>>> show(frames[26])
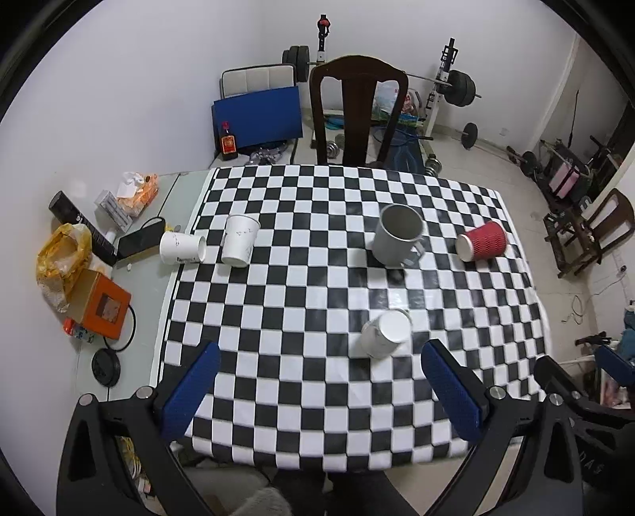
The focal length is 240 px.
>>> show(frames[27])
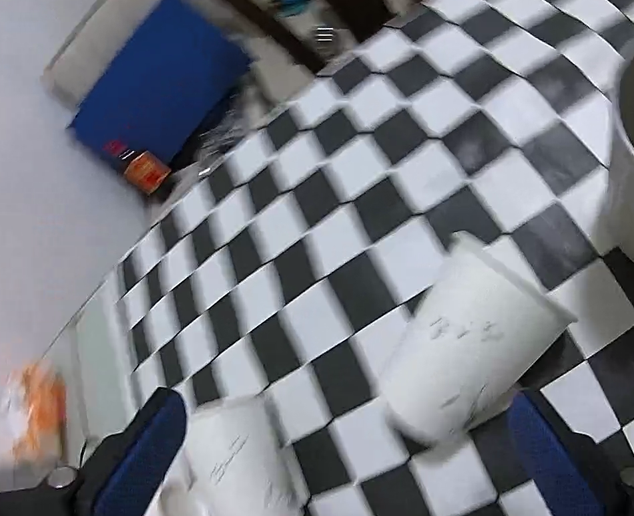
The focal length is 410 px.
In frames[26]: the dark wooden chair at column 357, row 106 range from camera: 35in
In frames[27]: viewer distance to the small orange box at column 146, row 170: 39in
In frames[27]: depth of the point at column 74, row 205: 31in
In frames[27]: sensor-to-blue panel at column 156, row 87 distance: 37in
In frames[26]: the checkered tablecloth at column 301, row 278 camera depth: 19in
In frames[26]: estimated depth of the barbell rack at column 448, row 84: 53in
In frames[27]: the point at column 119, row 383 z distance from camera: 17in
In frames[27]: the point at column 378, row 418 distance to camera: 10in
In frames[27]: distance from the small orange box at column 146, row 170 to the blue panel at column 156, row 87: 9in
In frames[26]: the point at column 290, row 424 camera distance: 14in
